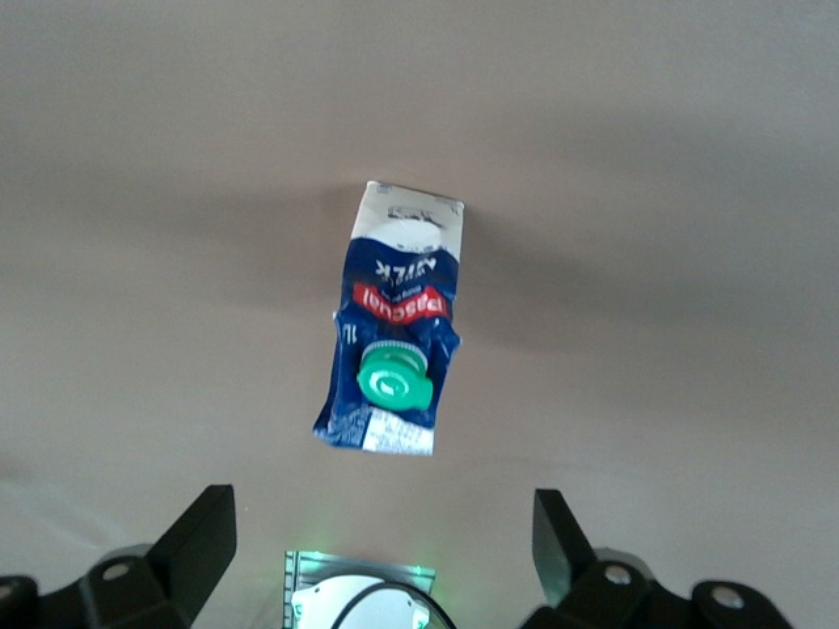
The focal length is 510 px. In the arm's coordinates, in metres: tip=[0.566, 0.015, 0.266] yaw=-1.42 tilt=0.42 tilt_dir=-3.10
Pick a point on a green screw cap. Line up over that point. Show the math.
Green screw cap: pixel (395, 383)
Where the gripper would land: (404, 366)
Offset right in the image ≈ -0.004 m
Offset up in the image ≈ -0.009 m
Image right, in the arm's axes = (cos(yaw), sin(yaw)) = (cos(-1.42), sin(-1.42)) = (0.150, -0.989)
Image up, in the arm's axes = (-sin(yaw), cos(yaw)) = (0.989, 0.150)
Move = offset right · image right + offset up · image up = -0.004 · (0.150, -0.989) + (-0.009) · (0.989, 0.150) = (-0.010, 0.003) m
New position = tip + move = (0.566, 0.015) + (-0.010, 0.003) = (0.556, 0.018) m
Length of the move = √((-0.010)² + 0.003²) = 0.010 m
Lined up before moving (within 0.02 m)? 0.010 < 0.02, so yes
